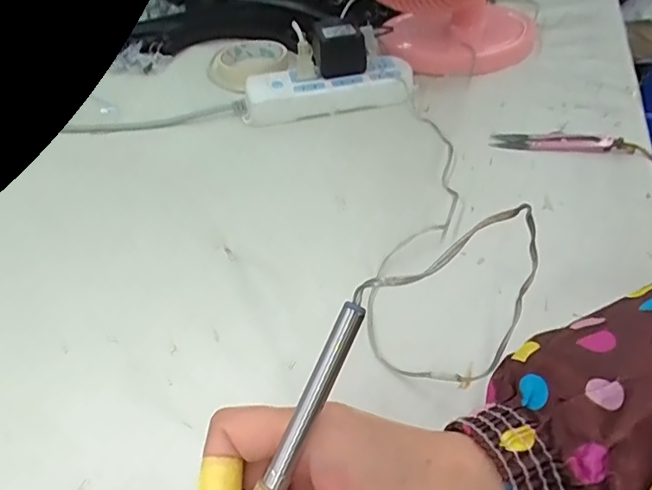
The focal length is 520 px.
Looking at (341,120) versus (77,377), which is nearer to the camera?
(77,377)

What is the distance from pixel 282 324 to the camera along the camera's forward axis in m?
0.344

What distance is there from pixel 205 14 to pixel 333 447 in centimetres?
72.9

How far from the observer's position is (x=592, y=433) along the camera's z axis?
0.207 m

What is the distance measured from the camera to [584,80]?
54.8cm

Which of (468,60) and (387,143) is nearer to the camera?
(387,143)

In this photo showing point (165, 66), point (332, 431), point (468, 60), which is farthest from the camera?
point (165, 66)

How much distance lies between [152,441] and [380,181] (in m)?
0.283

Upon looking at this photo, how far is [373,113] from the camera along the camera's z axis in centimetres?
57.2

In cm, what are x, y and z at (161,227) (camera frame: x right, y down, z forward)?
(-14.7, -1.6, 46.6)

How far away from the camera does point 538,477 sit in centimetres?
20.3

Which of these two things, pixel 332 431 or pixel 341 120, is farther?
pixel 341 120

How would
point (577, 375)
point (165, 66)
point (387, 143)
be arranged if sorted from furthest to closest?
point (165, 66) > point (387, 143) > point (577, 375)

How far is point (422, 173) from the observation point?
0.467 meters

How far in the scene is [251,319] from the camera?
35.1 centimetres

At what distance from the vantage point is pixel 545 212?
0.420 meters

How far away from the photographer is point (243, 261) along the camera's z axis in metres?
0.400

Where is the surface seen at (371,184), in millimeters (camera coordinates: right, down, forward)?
(40, -53, 464)

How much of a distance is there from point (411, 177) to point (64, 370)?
308 millimetres

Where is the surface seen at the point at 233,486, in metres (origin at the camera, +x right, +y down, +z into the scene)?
(-0.034, 0.089, 0.194)

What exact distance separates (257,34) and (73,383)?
554 mm

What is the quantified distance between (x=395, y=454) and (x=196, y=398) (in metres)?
0.157

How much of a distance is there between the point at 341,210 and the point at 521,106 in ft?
0.735
